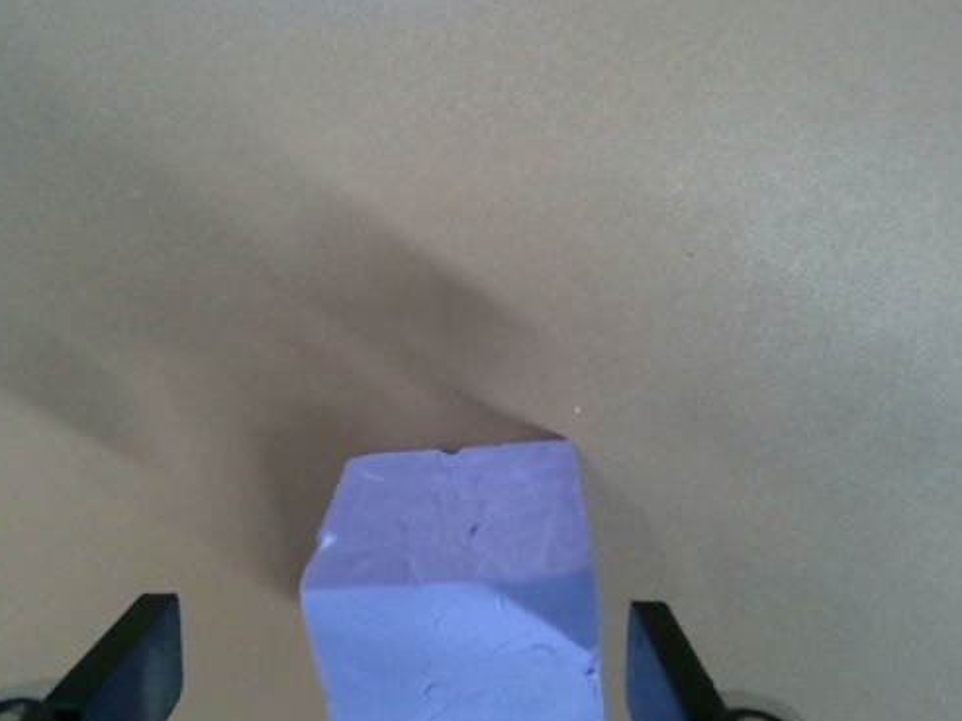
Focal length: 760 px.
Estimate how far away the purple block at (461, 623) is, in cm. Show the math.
Real span ≈ 5.8 cm
Endpoints: (310, 635), (596, 614)
Apparent span = √((596 - 310)² + (635 - 614)²) = 287 px
Depth = focal length · real span / apparent span = 760 · 5.8 / 287 = 15.4 cm
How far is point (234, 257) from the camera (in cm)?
18.7
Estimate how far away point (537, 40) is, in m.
0.17
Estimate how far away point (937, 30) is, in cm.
16.4
